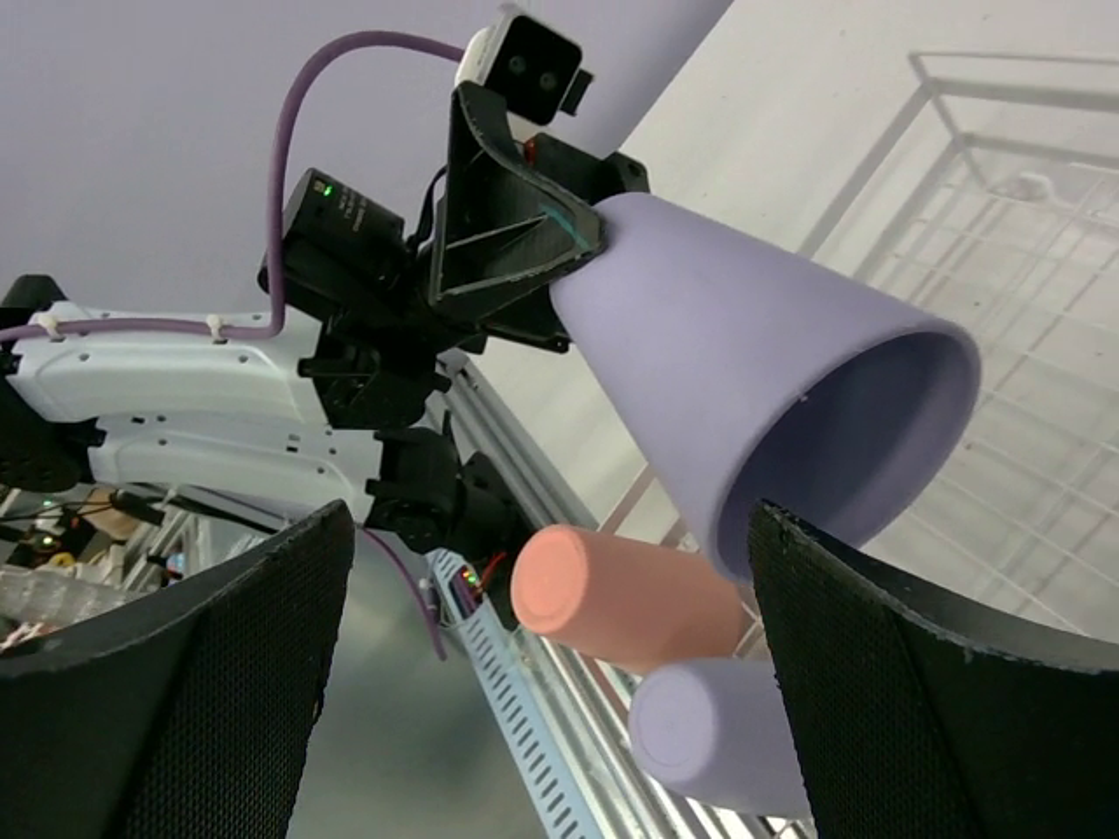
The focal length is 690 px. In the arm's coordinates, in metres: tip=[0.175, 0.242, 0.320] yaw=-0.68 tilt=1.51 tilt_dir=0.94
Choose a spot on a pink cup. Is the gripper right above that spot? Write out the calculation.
Pink cup: at (639, 607)
Where the gripper would land: (954, 733)
Error right in the picture ~ -0.113 m
Error up in the picture ~ 0.065 m
Picture right, in the arm's axes = (cos(yaw), sin(yaw)) = (cos(-0.68), sin(-0.68)) = (0.778, -0.629)
Picture up, in the arm's axes = (-sin(yaw), cos(yaw)) = (0.629, 0.778)
Move = error right * picture right + error up * picture up = -0.113 * (0.778, -0.629) + 0.065 * (0.629, 0.778) = (-0.047, 0.122) m
New position = tip + move = (0.175, 0.242) + (-0.047, 0.122) = (0.128, 0.364) m
Distance to move = sqrt((-0.047)**2 + 0.122**2) = 0.131 m
Lined up (within 0.02 m)? 0.131 >= 0.02, so no
